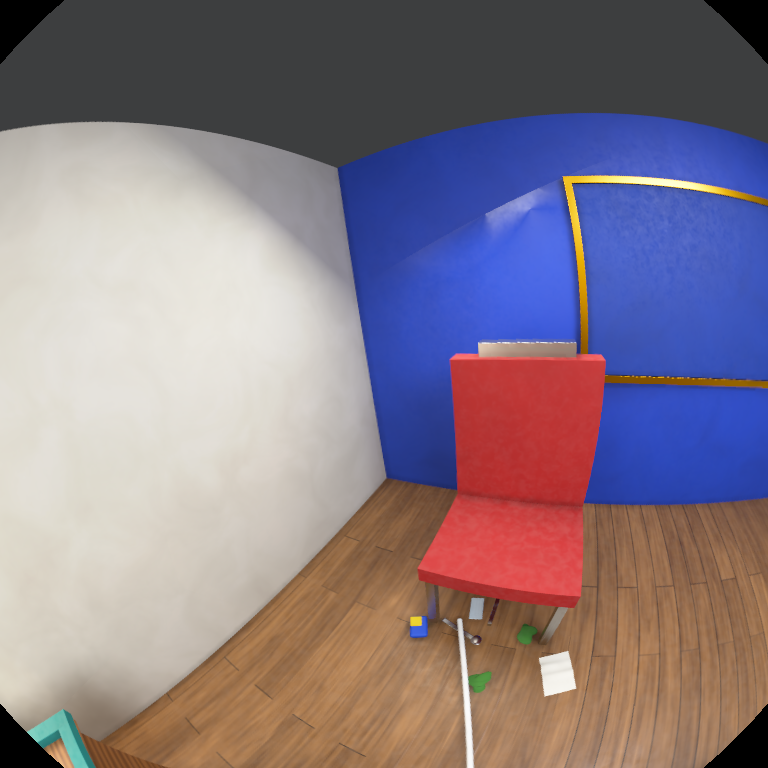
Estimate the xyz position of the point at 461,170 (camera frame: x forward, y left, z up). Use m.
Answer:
(1.476, -0.473, 1.304)

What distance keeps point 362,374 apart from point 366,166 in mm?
1548

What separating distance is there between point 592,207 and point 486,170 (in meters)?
0.658

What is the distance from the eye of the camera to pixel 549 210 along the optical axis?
1.328m

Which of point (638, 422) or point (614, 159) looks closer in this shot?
point (614, 159)

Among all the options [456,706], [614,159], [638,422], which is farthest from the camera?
[638,422]

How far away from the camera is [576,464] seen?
1.112 m

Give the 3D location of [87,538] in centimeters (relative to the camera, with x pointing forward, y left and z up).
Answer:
(62.6, 111.9, -58.3)

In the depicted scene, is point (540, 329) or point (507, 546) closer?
point (507, 546)

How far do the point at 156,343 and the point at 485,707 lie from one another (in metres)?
2.045

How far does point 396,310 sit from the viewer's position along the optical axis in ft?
6.642

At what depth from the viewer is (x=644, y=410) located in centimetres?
137.7

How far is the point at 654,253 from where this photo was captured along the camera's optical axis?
1.067 metres

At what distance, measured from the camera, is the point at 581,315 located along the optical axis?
140.5 cm

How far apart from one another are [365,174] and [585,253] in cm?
153.0

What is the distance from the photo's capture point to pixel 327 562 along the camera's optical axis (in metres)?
1.710

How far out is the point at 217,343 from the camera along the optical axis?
1215mm

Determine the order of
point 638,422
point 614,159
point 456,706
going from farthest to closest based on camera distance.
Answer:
1. point 638,422
2. point 614,159
3. point 456,706

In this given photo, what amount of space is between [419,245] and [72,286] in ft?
6.094

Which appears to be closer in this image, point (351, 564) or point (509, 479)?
point (509, 479)

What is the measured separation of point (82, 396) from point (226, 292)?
79.7 cm

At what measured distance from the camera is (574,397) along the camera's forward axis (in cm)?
104.3

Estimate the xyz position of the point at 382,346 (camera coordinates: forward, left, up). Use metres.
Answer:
(2.174, 0.011, 0.272)
